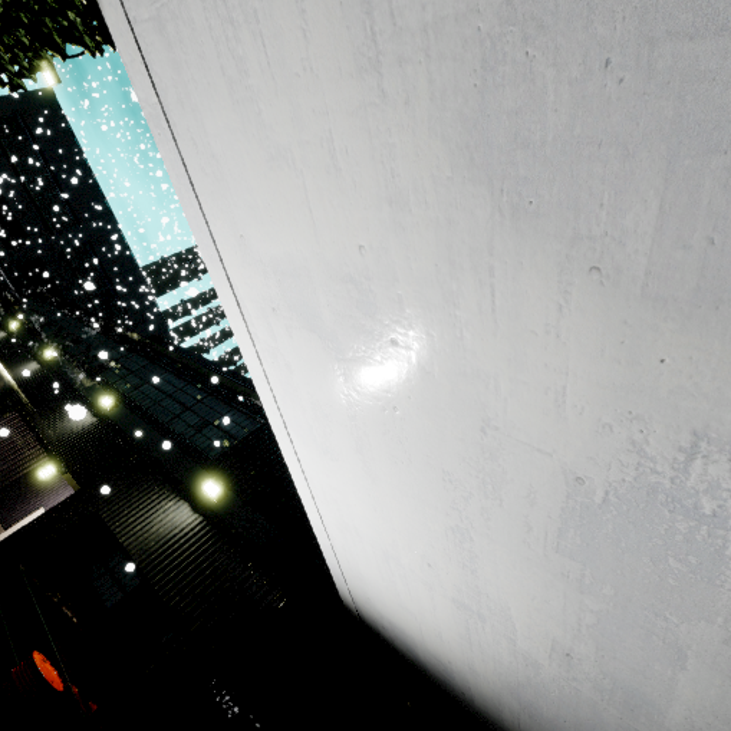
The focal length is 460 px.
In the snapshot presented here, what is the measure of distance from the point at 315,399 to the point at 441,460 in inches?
43.4

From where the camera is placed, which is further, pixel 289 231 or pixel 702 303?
pixel 289 231

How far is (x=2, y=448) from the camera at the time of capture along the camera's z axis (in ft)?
45.6

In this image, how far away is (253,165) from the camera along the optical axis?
2.40 metres

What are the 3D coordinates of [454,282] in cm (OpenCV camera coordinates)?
(37, -34, 190)

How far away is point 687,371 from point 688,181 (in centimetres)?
58

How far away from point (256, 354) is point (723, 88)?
121 inches

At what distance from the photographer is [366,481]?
11.3 ft

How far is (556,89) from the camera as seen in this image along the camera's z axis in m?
1.30

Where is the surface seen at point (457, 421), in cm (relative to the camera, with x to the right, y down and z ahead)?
(47, 29, 235)

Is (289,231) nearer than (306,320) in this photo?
Yes

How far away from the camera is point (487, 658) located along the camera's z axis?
3.62 metres

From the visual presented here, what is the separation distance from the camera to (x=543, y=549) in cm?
241

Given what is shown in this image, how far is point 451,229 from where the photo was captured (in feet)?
5.81

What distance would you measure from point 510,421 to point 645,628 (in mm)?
1209

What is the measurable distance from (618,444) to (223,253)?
2593 millimetres

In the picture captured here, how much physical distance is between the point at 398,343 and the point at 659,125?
139cm

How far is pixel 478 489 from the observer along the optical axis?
2525 millimetres

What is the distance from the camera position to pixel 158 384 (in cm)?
1372

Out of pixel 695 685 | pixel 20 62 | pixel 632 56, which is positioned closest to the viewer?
pixel 632 56

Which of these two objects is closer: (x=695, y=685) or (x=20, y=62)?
(x=695, y=685)

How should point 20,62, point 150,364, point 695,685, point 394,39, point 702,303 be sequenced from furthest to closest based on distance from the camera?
1. point 150,364
2. point 20,62
3. point 695,685
4. point 394,39
5. point 702,303

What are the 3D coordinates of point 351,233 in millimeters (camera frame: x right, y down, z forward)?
(-68, -620, 2165)
